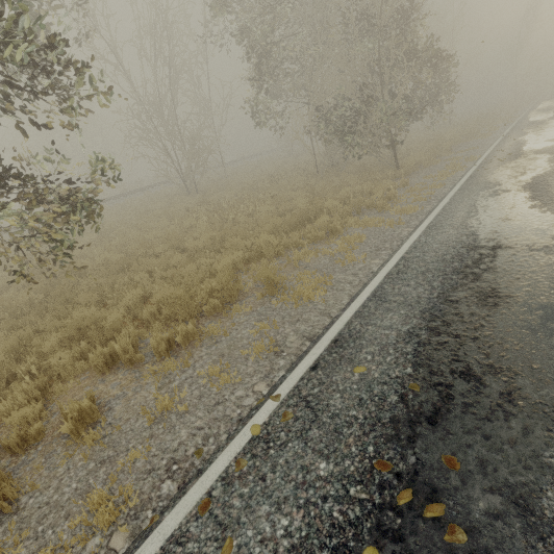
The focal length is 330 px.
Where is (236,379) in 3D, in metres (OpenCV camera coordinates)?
(-0.56, 1.39, 4.61)

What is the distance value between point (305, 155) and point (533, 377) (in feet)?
96.3

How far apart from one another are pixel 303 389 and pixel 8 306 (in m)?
8.35

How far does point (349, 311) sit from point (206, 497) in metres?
3.21

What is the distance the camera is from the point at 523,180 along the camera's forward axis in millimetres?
9515

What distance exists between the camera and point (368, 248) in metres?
7.95

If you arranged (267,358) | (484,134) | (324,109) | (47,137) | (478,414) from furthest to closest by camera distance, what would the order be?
(47,137)
(484,134)
(324,109)
(267,358)
(478,414)

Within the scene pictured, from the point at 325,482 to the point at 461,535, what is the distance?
38.8 inches

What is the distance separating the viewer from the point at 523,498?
2.47 m

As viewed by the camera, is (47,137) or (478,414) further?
(47,137)

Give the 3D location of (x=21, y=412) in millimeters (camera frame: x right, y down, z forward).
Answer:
(-3268, 1724, 4218)

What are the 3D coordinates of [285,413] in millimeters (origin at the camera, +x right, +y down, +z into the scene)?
(87, 1457, 3647)

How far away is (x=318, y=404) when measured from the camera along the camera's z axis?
3.69 metres

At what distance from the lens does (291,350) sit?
16.2ft

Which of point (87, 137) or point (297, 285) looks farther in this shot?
point (87, 137)

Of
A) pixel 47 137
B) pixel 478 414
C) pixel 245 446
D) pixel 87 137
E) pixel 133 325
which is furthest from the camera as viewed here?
pixel 87 137

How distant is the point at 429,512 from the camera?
2.50 meters

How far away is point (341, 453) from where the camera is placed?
309 centimetres

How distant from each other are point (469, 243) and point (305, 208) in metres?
6.20

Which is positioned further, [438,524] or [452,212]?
[452,212]

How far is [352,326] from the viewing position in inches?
193

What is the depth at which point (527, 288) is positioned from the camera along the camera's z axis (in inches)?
186
